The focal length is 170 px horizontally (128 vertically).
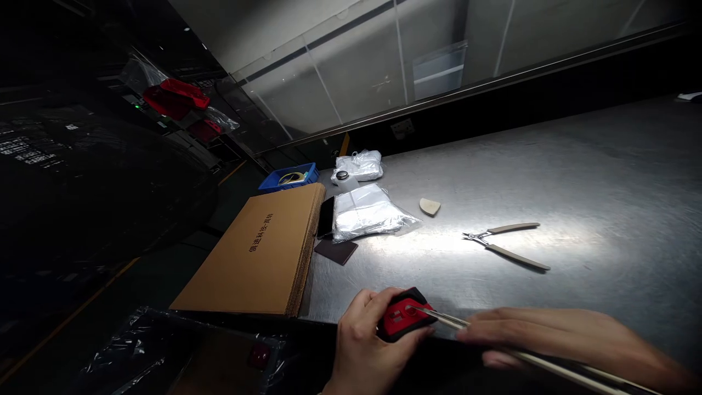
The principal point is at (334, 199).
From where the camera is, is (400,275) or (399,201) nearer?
(400,275)

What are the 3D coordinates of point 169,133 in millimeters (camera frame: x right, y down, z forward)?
(-2637, -1404, 2759)

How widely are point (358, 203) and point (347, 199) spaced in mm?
50

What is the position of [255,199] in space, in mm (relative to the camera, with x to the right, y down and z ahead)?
(-334, -2, 737)

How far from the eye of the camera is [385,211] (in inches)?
17.78

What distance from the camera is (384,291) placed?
218 millimetres

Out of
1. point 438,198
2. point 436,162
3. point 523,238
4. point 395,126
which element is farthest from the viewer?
point 395,126

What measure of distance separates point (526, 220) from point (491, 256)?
132mm

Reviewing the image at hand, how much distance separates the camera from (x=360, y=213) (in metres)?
0.47

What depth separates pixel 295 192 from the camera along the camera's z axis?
2.149 feet

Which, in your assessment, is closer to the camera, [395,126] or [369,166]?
[369,166]

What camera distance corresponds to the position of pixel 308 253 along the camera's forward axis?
1.466ft

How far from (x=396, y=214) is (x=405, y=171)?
0.25 metres

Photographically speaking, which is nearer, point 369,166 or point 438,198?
point 438,198

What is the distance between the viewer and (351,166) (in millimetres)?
641

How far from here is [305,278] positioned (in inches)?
16.04

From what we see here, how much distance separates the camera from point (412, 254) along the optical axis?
368 mm

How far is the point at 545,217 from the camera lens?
13.43 inches

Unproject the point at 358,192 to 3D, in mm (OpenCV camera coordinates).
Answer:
(78, -29, 541)

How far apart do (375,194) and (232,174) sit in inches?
143.11

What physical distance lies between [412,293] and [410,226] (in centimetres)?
22.3

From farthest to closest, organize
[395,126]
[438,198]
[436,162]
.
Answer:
1. [395,126]
2. [436,162]
3. [438,198]

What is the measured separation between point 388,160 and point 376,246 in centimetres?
45.3
